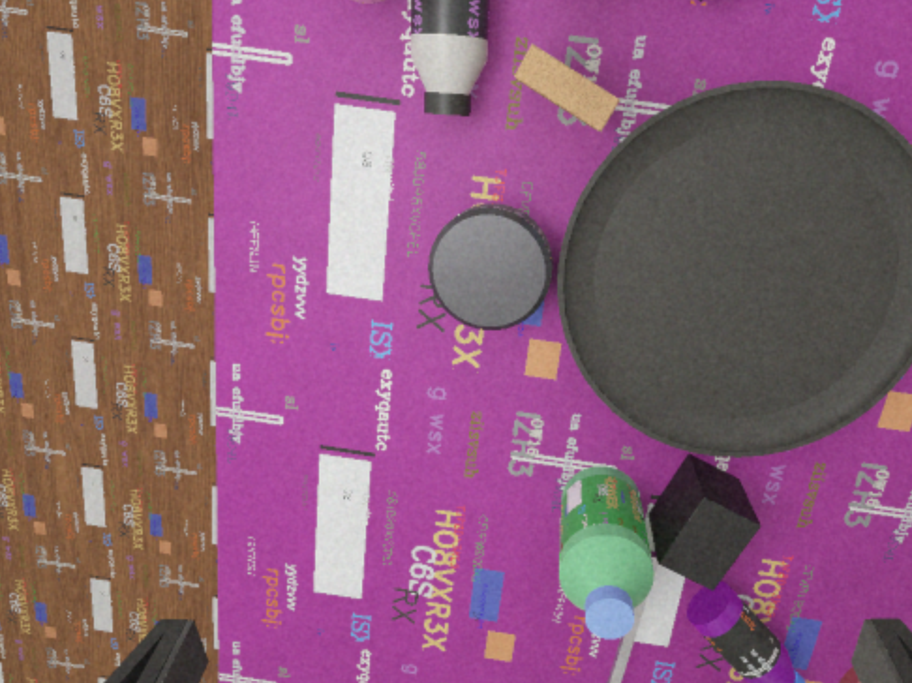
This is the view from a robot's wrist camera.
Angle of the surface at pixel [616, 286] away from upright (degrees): 90
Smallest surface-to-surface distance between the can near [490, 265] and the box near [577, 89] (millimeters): 72
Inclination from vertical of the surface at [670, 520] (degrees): 0
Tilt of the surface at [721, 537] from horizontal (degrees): 0
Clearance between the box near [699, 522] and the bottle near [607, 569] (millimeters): 7
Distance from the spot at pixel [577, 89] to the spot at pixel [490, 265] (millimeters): 150
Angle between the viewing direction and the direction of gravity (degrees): 19
